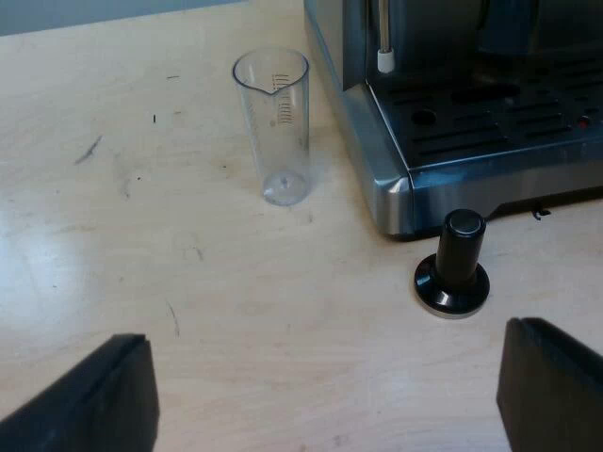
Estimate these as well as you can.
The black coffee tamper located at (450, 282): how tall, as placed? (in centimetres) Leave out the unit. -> 7.0
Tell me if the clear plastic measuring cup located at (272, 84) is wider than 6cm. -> no
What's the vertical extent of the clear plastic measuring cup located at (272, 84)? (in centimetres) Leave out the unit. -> 11.2
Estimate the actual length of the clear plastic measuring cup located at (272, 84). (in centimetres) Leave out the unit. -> 11.7
